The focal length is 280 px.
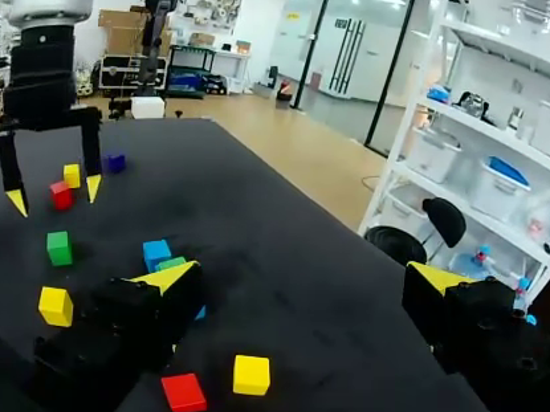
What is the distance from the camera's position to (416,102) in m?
1.283

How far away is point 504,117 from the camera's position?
122.7 centimetres

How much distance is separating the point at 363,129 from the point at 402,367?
3.589 metres

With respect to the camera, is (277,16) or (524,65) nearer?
(524,65)

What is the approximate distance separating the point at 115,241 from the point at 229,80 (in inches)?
162.04

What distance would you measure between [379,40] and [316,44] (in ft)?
3.585

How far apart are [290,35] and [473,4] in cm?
342.5

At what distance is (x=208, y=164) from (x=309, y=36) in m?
4.054

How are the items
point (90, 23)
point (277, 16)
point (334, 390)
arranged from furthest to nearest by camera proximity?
point (277, 16)
point (90, 23)
point (334, 390)

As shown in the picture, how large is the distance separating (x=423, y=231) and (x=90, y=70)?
4133 millimetres

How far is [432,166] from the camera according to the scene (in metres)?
1.324

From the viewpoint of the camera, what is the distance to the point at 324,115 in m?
3.896

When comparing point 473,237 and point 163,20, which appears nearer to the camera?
point 473,237

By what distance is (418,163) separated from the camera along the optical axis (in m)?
1.384

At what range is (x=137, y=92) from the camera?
2302 millimetres

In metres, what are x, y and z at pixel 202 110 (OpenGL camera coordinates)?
(-0.935, 1.158, -3.279)

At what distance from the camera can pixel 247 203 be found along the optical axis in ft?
1.657

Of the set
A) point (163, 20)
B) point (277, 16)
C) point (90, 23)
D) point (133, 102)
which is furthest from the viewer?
point (277, 16)

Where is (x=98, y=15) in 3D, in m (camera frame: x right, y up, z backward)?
(-2.522, 2.393, -2.561)

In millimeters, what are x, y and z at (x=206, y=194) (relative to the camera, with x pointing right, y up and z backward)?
(-125, 19, -498)

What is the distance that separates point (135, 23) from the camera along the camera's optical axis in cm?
269.7

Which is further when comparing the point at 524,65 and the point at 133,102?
the point at 133,102

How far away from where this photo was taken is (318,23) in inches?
137.78
